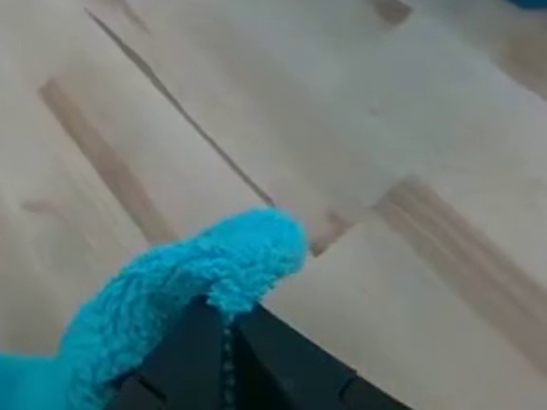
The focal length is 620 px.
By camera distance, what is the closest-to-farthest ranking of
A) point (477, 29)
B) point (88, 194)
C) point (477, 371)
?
point (477, 371)
point (477, 29)
point (88, 194)

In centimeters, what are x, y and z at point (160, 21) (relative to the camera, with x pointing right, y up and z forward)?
(-5.1, 8.3, 27.6)

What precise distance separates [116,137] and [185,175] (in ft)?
0.132

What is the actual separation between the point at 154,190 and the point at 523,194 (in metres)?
0.133

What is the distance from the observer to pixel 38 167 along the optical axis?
0.896 ft

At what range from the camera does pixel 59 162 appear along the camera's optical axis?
27.0 centimetres

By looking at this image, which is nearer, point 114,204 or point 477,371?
point 477,371

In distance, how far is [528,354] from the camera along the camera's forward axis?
0.194 m

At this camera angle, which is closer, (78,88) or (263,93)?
(263,93)

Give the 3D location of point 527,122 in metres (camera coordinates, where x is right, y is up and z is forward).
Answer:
(0.081, 0.027, 0.215)

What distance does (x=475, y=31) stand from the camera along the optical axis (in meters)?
0.229

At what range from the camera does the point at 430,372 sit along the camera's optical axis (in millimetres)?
200

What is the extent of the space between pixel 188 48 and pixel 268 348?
20.5cm

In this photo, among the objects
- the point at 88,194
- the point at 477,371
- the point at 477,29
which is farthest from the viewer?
the point at 88,194

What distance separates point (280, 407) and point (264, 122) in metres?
0.178

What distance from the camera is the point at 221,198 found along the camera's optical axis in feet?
0.788

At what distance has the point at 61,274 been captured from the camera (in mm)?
252

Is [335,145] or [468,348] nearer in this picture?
[468,348]

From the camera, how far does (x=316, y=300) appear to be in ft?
0.713

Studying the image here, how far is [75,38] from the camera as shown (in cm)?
28.9

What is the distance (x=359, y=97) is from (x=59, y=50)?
150 mm

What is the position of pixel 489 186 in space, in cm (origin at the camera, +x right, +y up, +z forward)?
(6.8, 0.6, 21.2)
